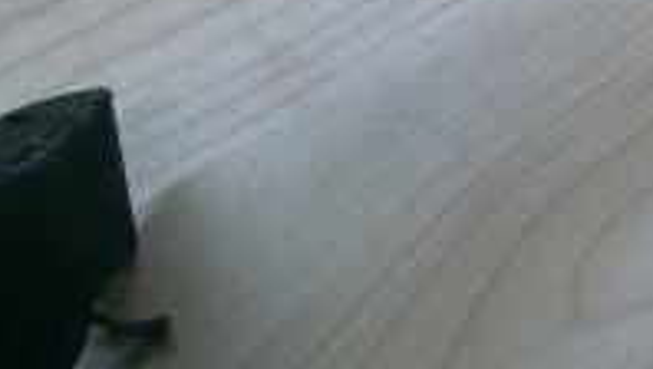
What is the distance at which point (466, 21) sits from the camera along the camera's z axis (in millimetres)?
105

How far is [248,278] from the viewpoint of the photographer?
9.7cm

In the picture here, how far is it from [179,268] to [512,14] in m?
0.060

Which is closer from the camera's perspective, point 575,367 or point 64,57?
point 575,367

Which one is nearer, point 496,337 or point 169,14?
point 496,337

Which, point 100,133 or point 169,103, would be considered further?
point 169,103

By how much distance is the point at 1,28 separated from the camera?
114 millimetres

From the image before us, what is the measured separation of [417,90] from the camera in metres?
0.102

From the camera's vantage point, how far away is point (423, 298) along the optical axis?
9.3 centimetres

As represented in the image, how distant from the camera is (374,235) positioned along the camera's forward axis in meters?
0.097

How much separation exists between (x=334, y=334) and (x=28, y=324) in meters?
0.036

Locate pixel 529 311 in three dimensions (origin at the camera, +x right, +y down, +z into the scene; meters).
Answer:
(0.026, 0.016, 0.091)

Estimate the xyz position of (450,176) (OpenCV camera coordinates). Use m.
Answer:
(0.017, -0.001, 0.098)

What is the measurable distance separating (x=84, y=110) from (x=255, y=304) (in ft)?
0.106

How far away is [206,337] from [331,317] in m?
0.016

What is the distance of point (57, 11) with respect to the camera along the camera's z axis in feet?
0.372

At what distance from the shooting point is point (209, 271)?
0.098 meters

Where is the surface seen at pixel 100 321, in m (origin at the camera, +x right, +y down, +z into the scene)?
(-0.028, 0.017, 0.097)

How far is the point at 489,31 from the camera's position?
0.341 ft

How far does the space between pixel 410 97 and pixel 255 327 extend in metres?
0.038

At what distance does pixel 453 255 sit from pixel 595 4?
0.045 m
